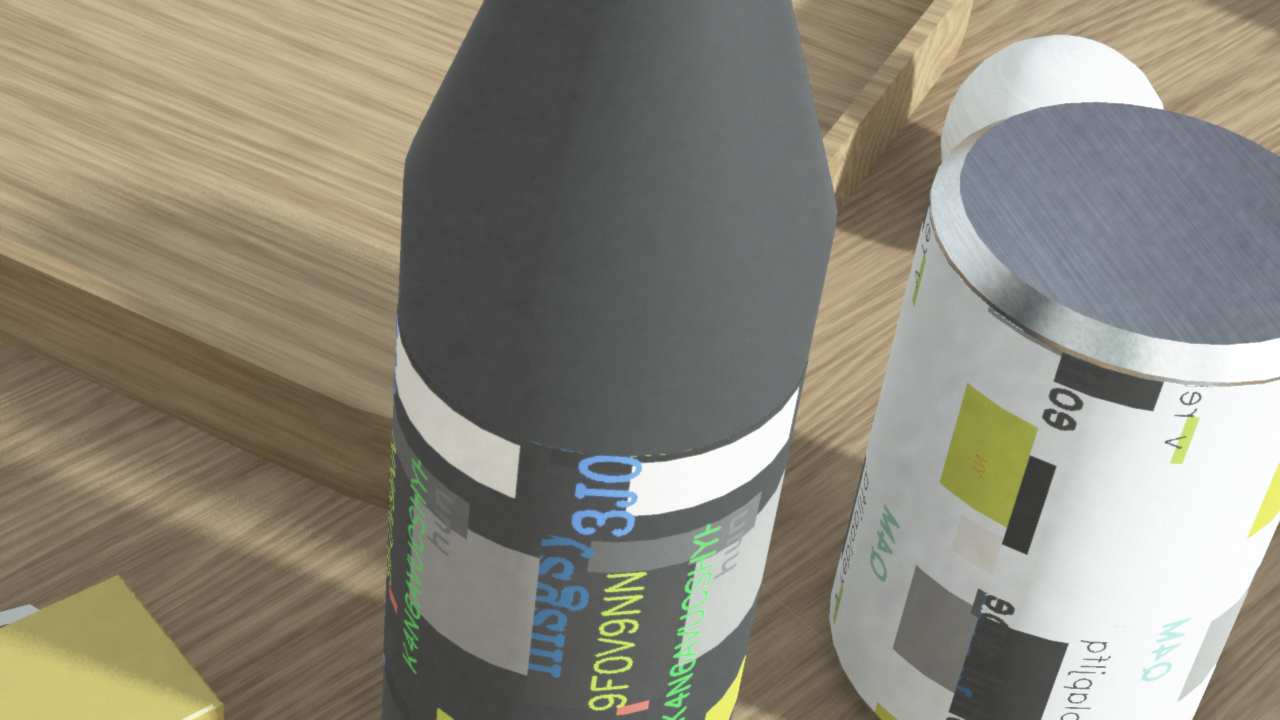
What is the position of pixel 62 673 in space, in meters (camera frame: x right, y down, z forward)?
(-0.095, 0.052, 0.343)

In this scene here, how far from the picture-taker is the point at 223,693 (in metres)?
0.387

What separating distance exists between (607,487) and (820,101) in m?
0.289

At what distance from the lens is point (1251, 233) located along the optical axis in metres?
0.343

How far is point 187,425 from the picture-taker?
1.443 feet

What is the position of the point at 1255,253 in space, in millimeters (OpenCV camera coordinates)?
(100, -17, 339)

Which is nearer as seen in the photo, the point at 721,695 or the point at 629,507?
the point at 629,507

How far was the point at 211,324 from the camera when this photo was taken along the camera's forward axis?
1.510 ft

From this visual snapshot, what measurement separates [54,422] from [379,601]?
0.276ft

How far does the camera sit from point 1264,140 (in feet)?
1.866

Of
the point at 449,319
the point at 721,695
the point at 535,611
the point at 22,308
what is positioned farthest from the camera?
the point at 22,308

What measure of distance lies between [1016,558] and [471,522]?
0.341 feet

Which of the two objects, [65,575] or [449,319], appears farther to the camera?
[65,575]

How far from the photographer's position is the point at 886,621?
381 mm

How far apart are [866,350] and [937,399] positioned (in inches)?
5.32

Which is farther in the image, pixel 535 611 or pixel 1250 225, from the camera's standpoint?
pixel 1250 225

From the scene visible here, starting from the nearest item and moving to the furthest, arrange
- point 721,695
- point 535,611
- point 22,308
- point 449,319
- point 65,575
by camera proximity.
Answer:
point 449,319 → point 535,611 → point 721,695 → point 65,575 → point 22,308

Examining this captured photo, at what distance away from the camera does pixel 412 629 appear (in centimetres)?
32.1

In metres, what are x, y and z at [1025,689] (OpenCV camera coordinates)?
(0.068, 0.058, 0.368)

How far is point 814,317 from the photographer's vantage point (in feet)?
0.952

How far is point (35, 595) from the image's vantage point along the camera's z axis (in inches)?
15.75

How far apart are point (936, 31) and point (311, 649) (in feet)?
0.824

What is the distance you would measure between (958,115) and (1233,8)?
6.62 inches
